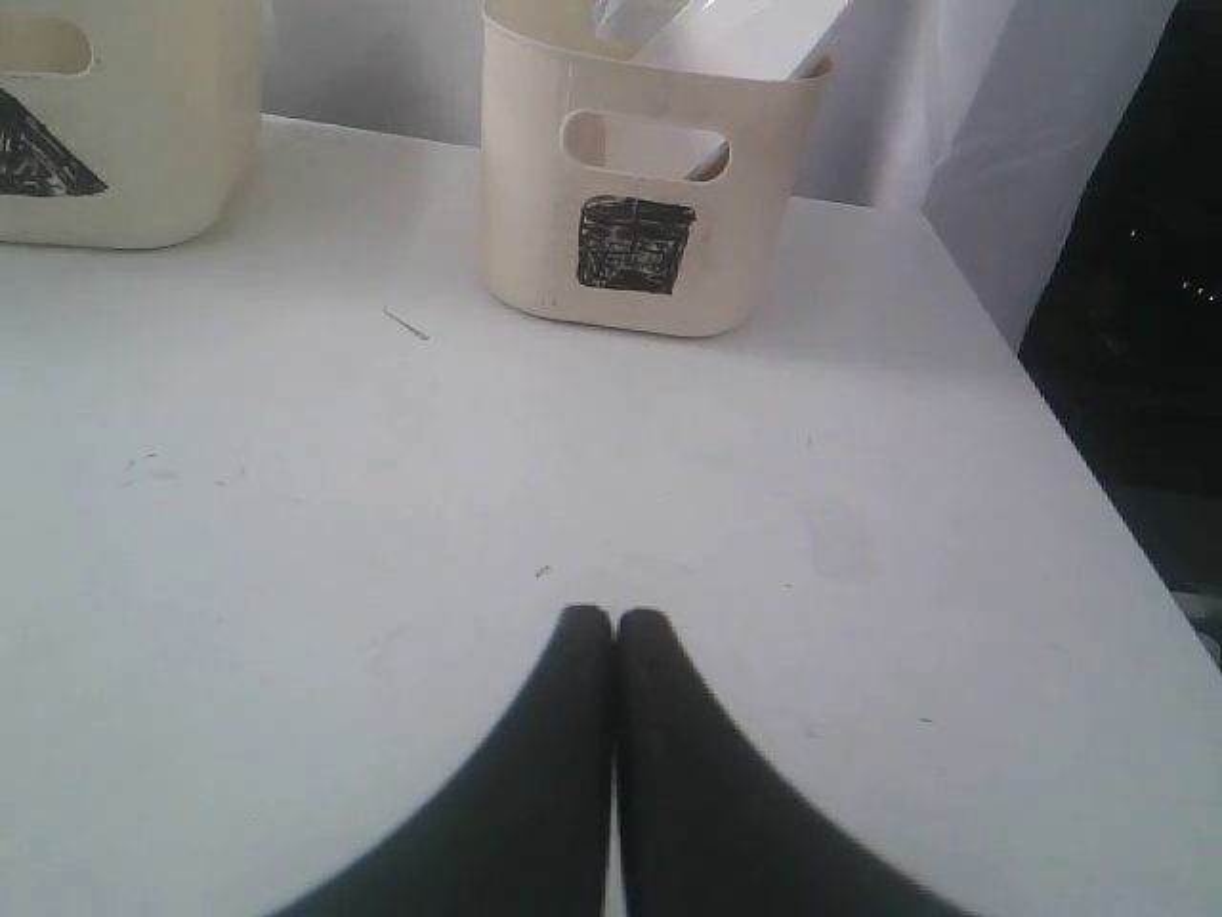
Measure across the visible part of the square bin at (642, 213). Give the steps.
True size ≈ 15.0 cm
Edges: (483, 139), (783, 213)
Size in the image = √((783 - 483)² + (213 - 139)²) = 309 px
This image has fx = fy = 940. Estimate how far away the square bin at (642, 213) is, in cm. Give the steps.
Depth = focal length · true size / size in the image = 940 · 15.0 / 309 = 45.6 cm
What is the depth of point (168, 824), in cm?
26.6
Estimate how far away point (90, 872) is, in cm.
25.1
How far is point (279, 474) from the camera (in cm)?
39.1
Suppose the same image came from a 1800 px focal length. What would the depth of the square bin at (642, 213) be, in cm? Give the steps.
Depth = focal length · true size / size in the image = 1800 · 15.0 / 309 = 87.4 cm
